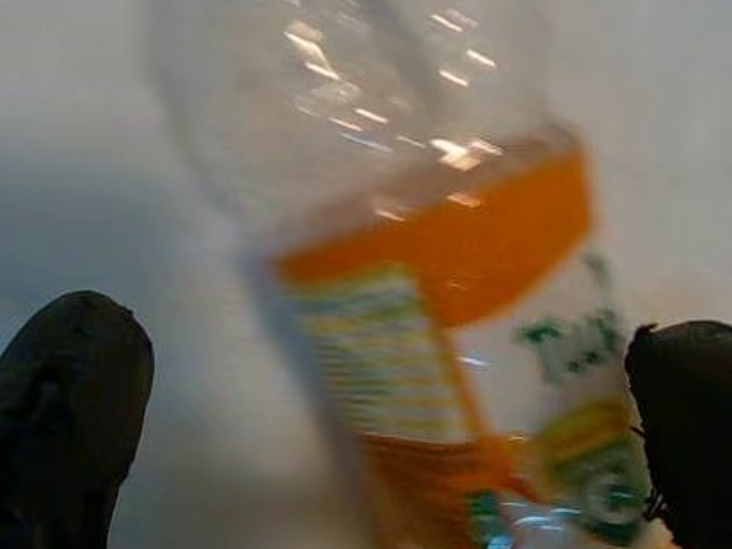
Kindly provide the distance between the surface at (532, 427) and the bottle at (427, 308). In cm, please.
2.5 cm
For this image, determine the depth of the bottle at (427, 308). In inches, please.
4.1 in
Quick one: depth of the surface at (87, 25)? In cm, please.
11.9 cm
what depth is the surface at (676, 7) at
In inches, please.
7.3 in
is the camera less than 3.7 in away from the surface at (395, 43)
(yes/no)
no
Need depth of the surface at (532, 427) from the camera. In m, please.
0.110 m
